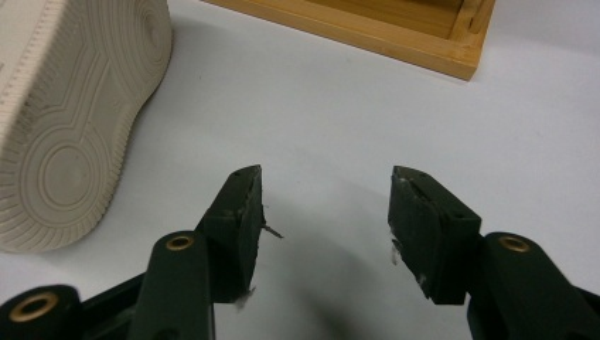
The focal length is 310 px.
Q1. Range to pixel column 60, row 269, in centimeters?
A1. 12.0

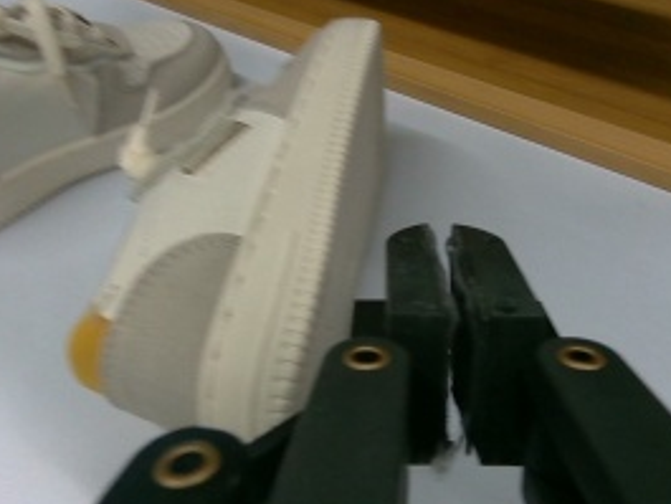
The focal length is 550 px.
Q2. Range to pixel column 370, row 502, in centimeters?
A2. 5.0

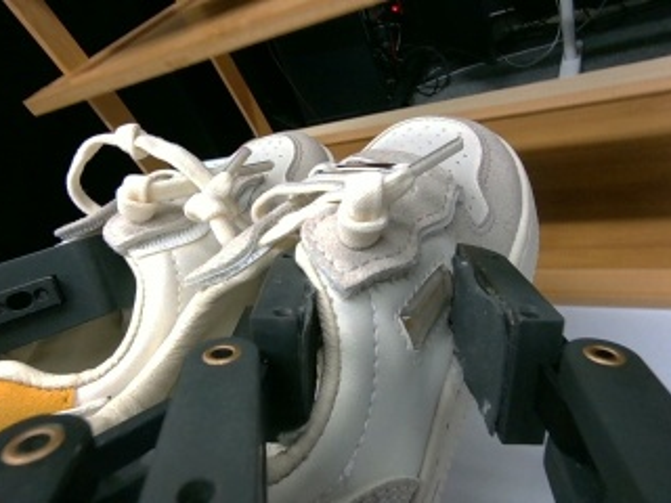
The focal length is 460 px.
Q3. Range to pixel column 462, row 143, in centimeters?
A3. 13.5

